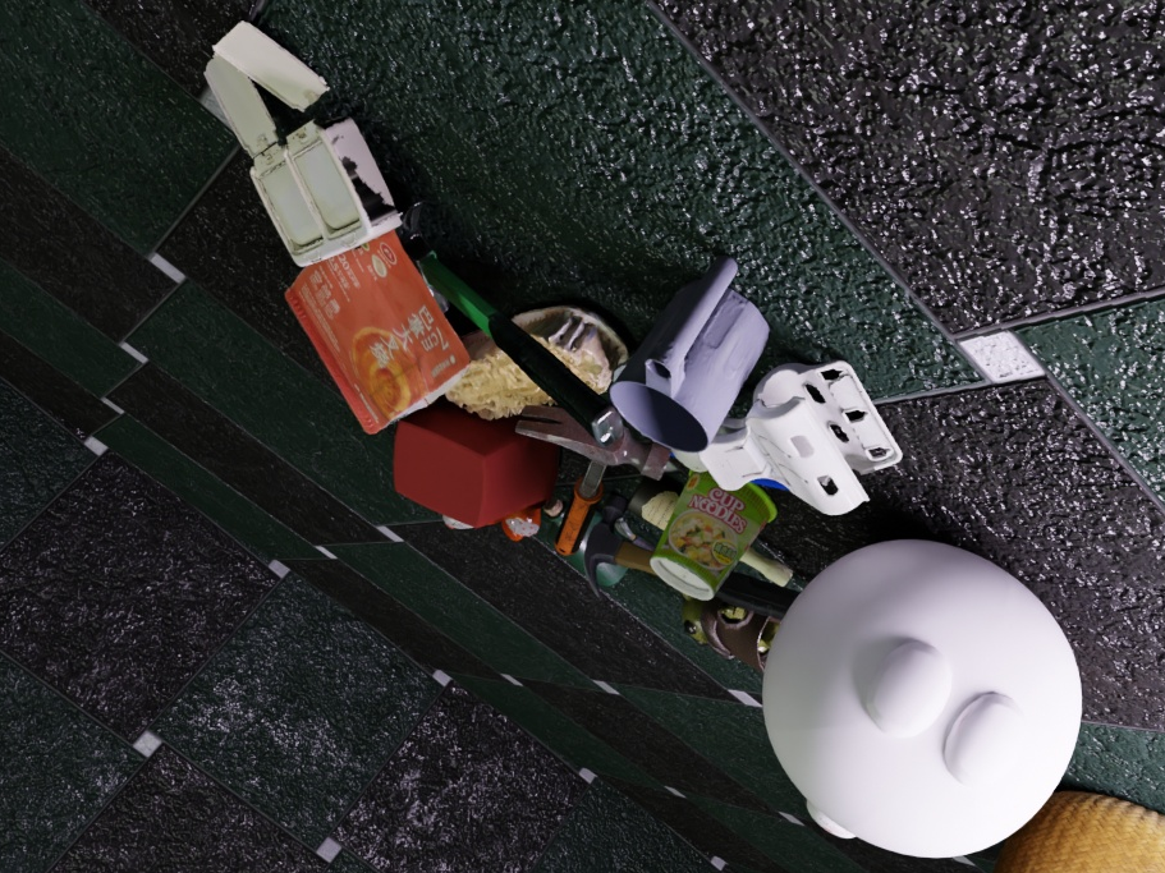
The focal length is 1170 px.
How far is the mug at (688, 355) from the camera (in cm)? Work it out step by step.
Edge pixels: (737, 262), (624, 421)
Real size: about 14.2 cm
Size in the image = sqrt((737 - 624)^2 + (421 - 262)^2) = 195 px
Distance from the camera = focal length * real size / size in the image = 1170 * 14.2 / 195 = 85.2 cm
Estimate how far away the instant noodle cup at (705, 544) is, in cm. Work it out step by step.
Edge pixels: (750, 483), (670, 586)
Real size: about 12.8 cm
Size in the image = sqrt((750 - 670)^2 + (586 - 483)^2) = 130 px
Distance from the camera = focal length * real size / size in the image = 1170 * 12.8 / 130 = 115.2 cm
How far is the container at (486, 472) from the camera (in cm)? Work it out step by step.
Edge pixels: (393, 465), (559, 465)
Real size: about 17.7 cm
Size in the image = 559 - 393 = 166 px
Distance from the camera = focal length * real size / size in the image = 1170 * 17.7 / 166 = 124.8 cm
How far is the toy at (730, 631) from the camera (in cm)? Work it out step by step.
Edge pixels: (682, 616), (769, 646)
Real size: about 11.0 cm
Size in the image = sqrt((769 - 682)^2 + (646 - 616)^2) = 92 px
Distance from the camera = focal length * real size / size in the image = 1170 * 11.0 / 92 = 139.9 cm
